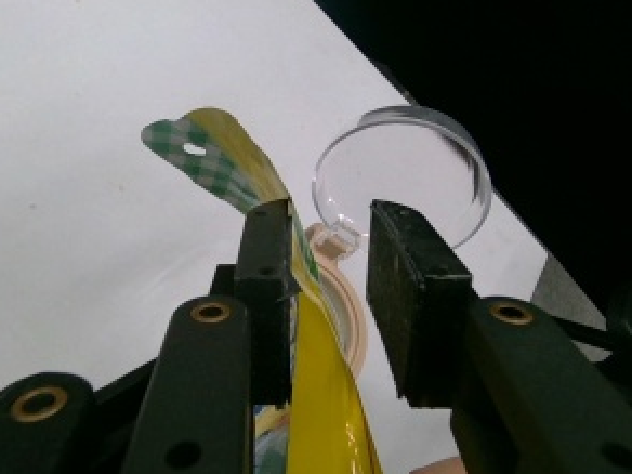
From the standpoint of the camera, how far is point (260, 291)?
78 millimetres

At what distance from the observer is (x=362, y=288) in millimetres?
376

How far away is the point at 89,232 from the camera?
27.8 cm

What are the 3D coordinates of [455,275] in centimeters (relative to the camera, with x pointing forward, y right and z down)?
(7.8, 2.2, 0.6)

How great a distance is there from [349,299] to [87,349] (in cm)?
14.9

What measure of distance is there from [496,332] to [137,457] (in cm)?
5.1

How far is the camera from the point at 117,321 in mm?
268

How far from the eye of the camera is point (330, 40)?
0.474 meters

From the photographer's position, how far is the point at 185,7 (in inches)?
15.36

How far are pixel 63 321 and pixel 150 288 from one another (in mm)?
53

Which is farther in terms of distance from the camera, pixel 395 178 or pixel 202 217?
pixel 202 217

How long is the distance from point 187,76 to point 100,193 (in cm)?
12.8

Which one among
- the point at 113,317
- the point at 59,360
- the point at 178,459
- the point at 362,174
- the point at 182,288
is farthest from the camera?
the point at 182,288

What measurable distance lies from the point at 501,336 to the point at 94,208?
0.901ft

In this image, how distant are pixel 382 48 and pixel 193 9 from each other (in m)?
0.295

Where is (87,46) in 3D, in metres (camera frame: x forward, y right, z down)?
(0.327, -0.167, -0.139)

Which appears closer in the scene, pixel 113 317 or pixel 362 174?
pixel 362 174

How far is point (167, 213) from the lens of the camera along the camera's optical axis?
311 millimetres

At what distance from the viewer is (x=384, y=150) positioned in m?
0.207

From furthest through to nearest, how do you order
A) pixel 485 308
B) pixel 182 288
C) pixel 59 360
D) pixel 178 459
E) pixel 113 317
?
pixel 182 288 → pixel 113 317 → pixel 59 360 → pixel 485 308 → pixel 178 459

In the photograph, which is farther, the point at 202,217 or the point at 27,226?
the point at 202,217

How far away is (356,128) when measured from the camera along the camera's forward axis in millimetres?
198

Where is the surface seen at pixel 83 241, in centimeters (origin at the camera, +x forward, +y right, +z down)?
(27.5, -14.2, 0.3)
